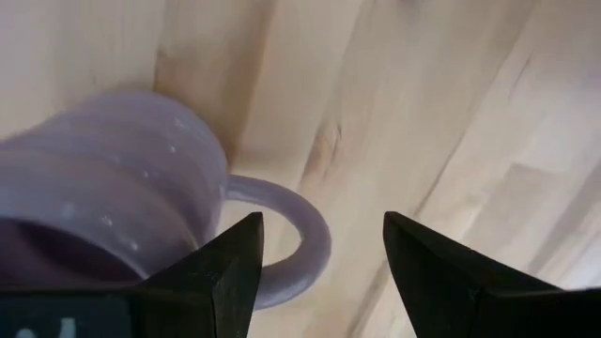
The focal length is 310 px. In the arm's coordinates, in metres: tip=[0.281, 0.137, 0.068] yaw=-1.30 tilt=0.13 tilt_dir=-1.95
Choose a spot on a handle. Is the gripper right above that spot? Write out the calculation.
Handle: pixel (285, 201)
Going straight down, the gripper lands at: (301, 140)
Error right in the picture ≈ -0.012 m
Error up in the picture ≈ -0.021 m
Picture right, in the arm's axes = (cos(yaw), sin(yaw)) = (cos(-1.30), sin(-1.30)) = (0.267, -0.964)
Picture up, in the arm's axes = (-sin(yaw), cos(yaw)) = (0.964, 0.267)
Move = error right · picture right + error up · picture up = -0.012 · (0.267, -0.964) + (-0.021) · (0.964, 0.267) = (-0.023, 0.006) m
New position = tip + move = (0.281, 0.137) + (-0.023, 0.006) = (0.258, 0.143) m
Distance to move = √((-0.023)² + 0.006²) = 0.024 m
Lined up (within 0.02 m)? 0.024 ≥ 0.02, so no
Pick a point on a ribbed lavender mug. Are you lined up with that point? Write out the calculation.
Ribbed lavender mug: pixel (117, 184)
Going straight down, the gripper lands at: (301, 140)
Error right in the picture ≈ -0.067 m
Error up in the picture ≈ 0.019 m (as if seen from straight overhead; perspective puts the point's pixel below the landing spot)
Picture right, in the arm's axes = (cos(yaw), sin(yaw)) = (cos(-1.30), sin(-1.30)) = (0.267, -0.964)
Picture up, in the arm's axes = (-sin(yaw), cos(yaw)) = (0.964, 0.267)
Move = error right · picture right + error up · picture up = -0.067 · (0.267, -0.964) + 0.019 · (0.964, 0.267) = (0.000, 0.070) m
New position = tip + move = (0.281, 0.137) + (0.000, 0.070) = (0.281, 0.207) m
Distance to move = √(0.000² + 0.070²) = 0.070 m
Lined up (within 0.02 m)? 0.070 ≥ 0.02, so no
